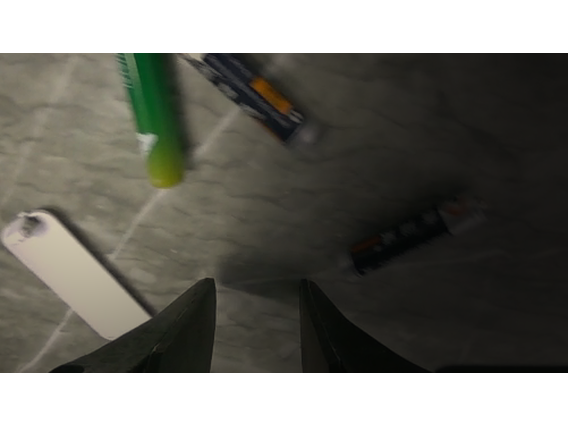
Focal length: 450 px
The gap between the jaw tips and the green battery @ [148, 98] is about 7.0 centimetres.
